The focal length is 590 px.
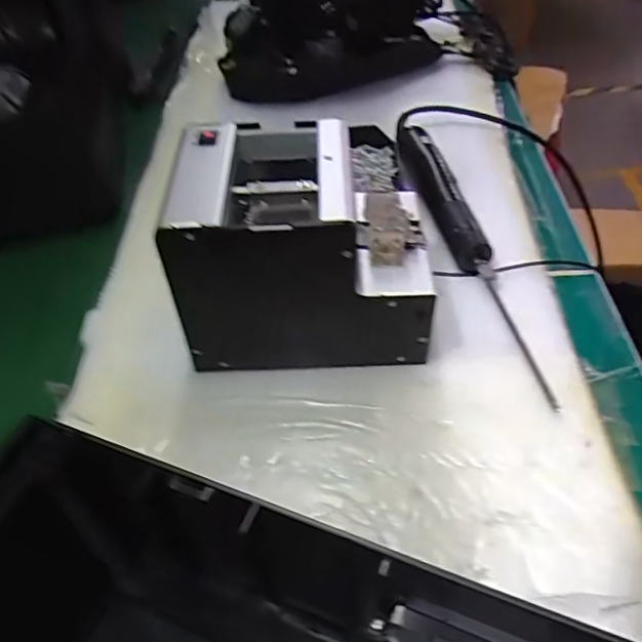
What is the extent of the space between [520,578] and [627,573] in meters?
0.06

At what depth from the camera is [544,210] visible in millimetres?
576

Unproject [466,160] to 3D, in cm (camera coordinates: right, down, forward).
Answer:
(16.5, -18.3, 66.7)

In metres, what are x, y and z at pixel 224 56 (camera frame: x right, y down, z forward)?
(-0.129, -0.352, 0.782)

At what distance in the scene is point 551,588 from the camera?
338mm

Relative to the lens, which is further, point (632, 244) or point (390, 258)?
point (632, 244)

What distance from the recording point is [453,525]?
1.194 feet

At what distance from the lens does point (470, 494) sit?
37.7 centimetres

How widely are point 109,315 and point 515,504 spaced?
34.8 cm

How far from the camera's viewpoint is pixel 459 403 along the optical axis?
424 millimetres

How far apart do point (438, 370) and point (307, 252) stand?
0.15 metres

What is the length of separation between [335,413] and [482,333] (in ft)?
0.43

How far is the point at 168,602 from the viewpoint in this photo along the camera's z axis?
0.33m

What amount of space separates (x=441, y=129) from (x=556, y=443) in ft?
1.34

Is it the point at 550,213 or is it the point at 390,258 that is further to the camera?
the point at 550,213

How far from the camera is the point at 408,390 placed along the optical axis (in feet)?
1.42

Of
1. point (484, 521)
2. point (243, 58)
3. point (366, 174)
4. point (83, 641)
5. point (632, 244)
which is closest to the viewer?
point (83, 641)

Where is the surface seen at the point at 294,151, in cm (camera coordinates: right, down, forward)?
(-2.0, -12.8, 44.3)

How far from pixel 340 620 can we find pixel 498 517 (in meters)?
0.12

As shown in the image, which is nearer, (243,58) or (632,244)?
(243,58)

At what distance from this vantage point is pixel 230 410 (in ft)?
1.39

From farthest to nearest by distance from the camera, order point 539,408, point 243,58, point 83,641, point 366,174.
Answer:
point 243,58 > point 366,174 > point 539,408 > point 83,641

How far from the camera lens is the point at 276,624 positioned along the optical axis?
1.042ft
